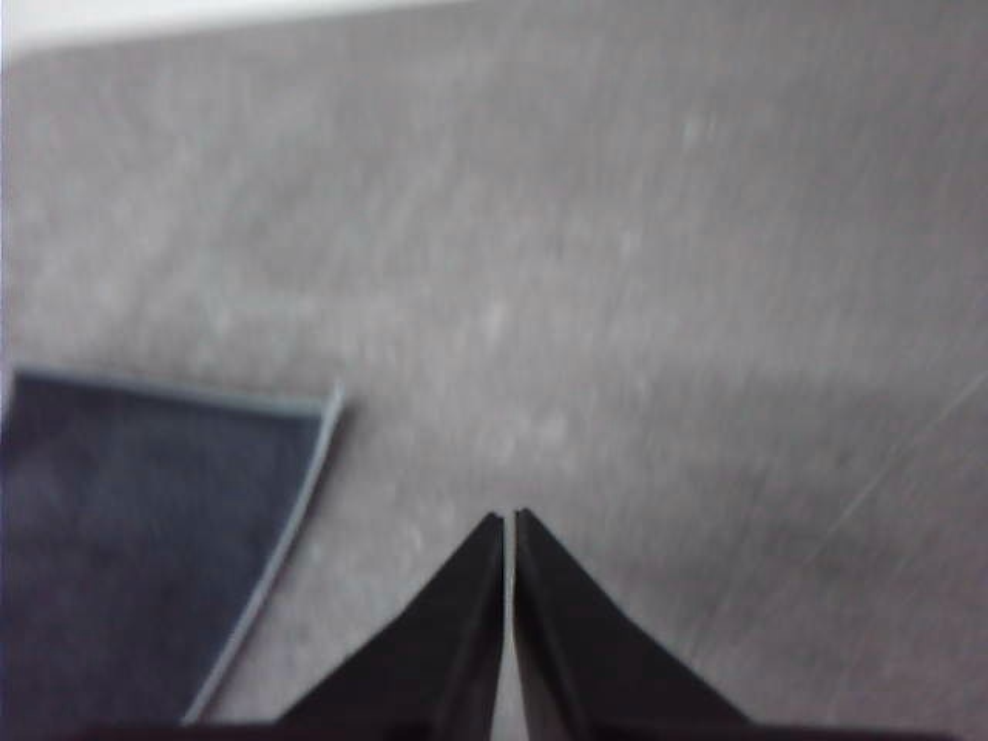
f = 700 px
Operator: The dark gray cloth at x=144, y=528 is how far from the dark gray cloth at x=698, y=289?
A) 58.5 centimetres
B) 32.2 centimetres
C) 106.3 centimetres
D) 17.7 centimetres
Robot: B
